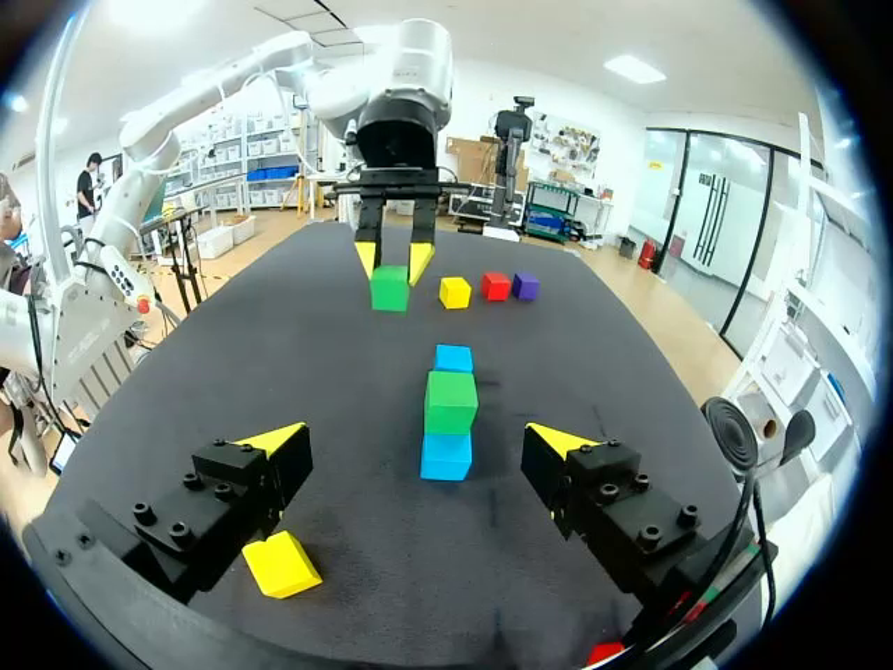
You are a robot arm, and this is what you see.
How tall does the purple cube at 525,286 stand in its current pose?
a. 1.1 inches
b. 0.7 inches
a
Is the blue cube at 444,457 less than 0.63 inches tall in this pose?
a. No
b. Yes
a
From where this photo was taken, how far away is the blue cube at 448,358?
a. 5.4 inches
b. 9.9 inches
b
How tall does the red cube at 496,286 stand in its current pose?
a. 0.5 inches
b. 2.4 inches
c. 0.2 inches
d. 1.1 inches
d
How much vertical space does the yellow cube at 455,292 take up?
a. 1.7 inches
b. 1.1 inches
b
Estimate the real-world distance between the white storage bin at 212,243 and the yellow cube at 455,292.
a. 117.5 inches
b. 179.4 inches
a
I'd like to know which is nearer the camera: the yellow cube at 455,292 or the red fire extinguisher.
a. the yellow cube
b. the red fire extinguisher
a
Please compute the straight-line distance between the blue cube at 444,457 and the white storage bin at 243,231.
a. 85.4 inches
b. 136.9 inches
b
